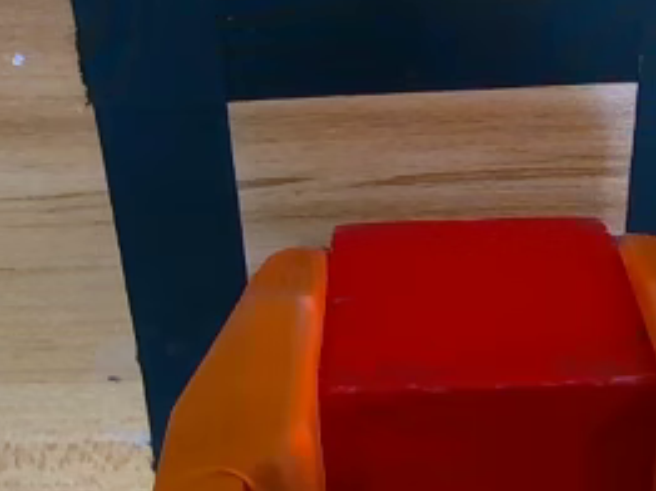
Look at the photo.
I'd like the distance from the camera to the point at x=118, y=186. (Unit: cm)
15.7

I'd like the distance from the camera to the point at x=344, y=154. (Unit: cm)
15.3

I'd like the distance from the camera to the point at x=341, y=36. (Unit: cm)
14.4

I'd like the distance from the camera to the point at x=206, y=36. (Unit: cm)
14.5

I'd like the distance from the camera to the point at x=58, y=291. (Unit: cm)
16.6

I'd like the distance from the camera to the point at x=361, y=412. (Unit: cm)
11.4

